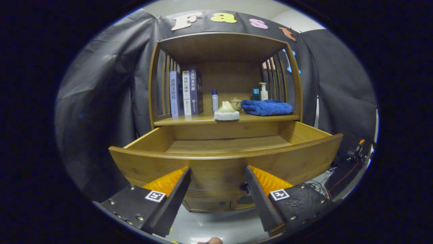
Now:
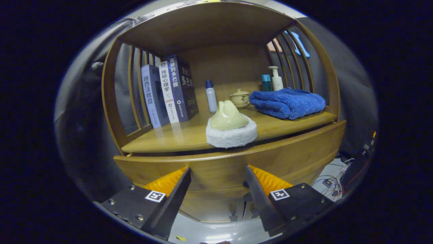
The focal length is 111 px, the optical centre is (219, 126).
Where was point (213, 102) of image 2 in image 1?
[216, 105]
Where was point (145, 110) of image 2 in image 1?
[168, 103]
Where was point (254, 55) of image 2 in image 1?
[251, 72]
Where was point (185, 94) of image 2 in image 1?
[198, 96]
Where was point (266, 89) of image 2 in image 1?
[254, 99]
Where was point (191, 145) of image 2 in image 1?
[205, 121]
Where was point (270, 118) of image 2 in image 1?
[250, 115]
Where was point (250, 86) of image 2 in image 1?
[244, 97]
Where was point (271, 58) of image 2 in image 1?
[263, 74]
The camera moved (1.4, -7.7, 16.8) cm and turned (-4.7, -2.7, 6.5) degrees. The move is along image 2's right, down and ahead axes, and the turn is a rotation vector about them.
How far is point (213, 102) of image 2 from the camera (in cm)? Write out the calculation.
In image 1: (216, 105)
Lens distortion: small
Corrected for the turn = (216, 105) rotated by (4.7, 2.7, -6.5) degrees = (218, 96)
Parallax in y = 96 - 102 = -6 px, too small to triangulate
Estimated depth: about 40.4 cm
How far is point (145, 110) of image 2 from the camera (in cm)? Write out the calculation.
In image 1: (168, 103)
Lens distortion: too large to triangulate
Estimated depth: about 30.2 cm
